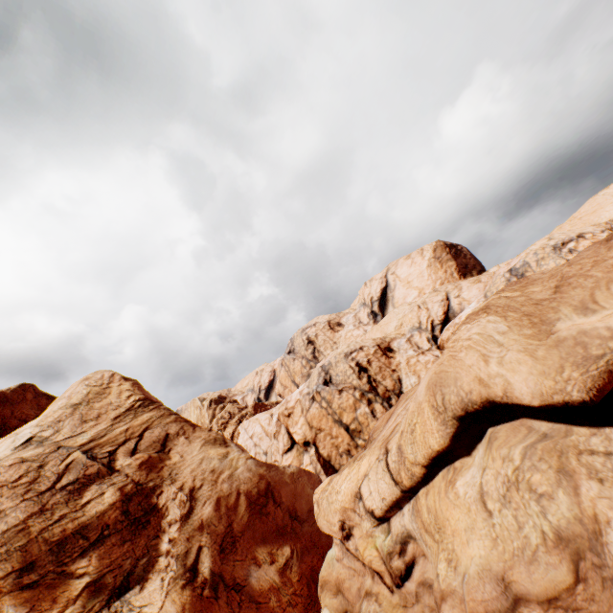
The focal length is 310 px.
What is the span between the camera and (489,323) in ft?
30.8

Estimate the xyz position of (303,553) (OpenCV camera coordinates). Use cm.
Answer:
(-22, 1629, 2025)

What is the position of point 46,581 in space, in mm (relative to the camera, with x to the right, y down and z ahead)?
(-13827, 14642, 16297)

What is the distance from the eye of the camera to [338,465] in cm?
4206

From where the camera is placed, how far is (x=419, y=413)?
10695mm

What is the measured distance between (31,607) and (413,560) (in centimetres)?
1924

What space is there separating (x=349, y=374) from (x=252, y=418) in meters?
32.5

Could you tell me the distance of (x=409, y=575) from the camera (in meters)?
11.1

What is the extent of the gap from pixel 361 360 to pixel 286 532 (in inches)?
1060

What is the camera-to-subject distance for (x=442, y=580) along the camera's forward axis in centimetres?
934

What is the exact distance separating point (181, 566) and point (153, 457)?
783 cm

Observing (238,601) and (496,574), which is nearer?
(496,574)

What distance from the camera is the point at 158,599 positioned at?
53.7 ft

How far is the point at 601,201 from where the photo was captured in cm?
4484

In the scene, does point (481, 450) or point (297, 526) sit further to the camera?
point (297, 526)

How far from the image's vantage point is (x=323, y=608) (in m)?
15.2

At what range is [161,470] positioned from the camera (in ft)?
73.3

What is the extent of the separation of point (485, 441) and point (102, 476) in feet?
77.7

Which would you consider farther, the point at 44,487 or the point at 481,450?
the point at 44,487

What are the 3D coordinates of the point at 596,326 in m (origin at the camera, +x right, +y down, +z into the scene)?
(6.77, 0.46, 7.16)

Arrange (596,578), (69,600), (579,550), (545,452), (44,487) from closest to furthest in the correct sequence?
(596,578) → (579,550) → (545,452) → (69,600) → (44,487)

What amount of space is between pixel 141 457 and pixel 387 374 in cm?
3196

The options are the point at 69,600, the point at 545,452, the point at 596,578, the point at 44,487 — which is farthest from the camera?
the point at 44,487
